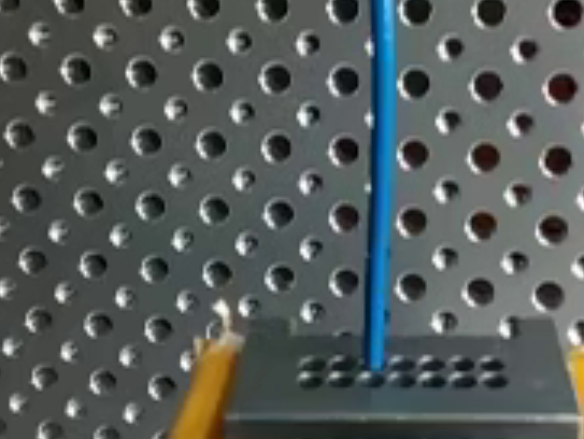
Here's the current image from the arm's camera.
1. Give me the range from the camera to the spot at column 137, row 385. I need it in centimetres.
About 31.8 cm from the camera.
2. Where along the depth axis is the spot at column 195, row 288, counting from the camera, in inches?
Approximately 12.0 in.
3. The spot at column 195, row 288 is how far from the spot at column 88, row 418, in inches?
2.4 in
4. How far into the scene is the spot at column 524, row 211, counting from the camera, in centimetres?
The camera is 27.0 cm from the spot at column 524, row 211.
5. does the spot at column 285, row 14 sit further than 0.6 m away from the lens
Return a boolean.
False
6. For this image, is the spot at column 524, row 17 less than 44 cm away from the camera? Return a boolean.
True
